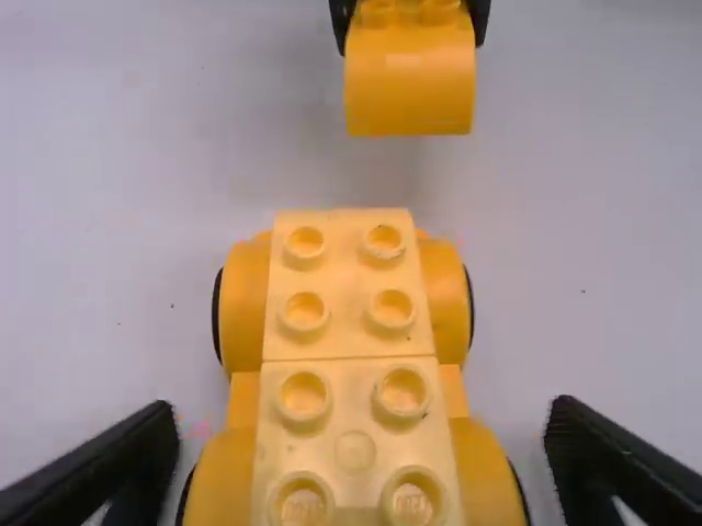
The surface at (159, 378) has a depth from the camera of eleven centimetres.
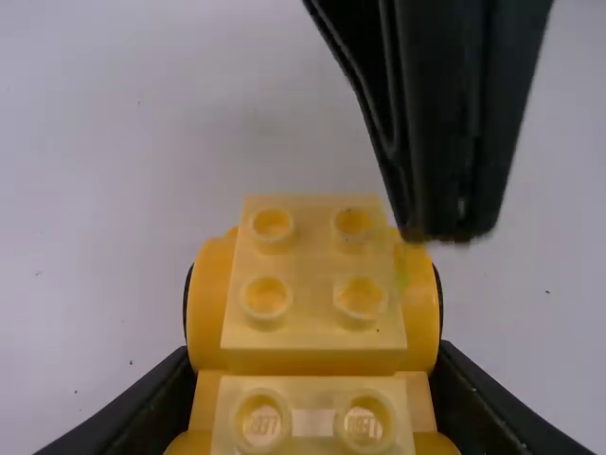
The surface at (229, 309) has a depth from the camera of seven centimetres.
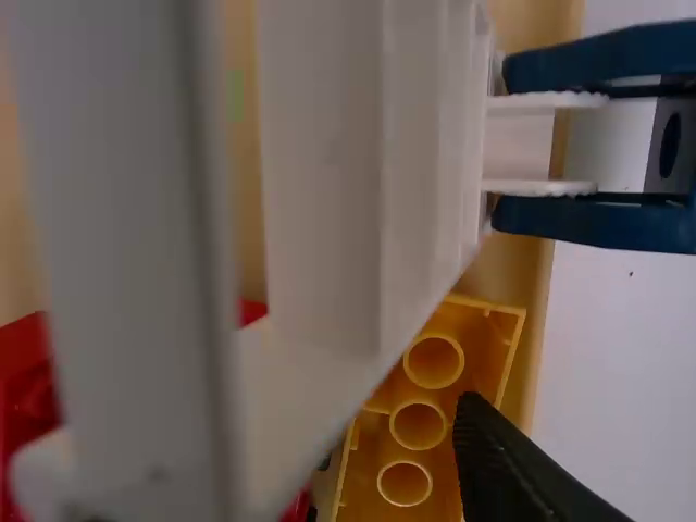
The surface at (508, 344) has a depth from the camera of eight centimetres.
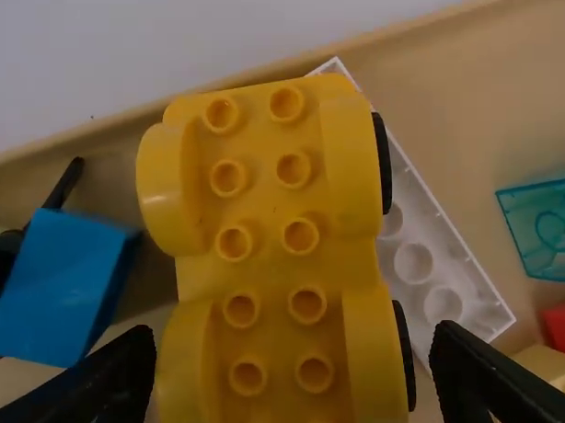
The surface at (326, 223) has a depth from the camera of eight centimetres.
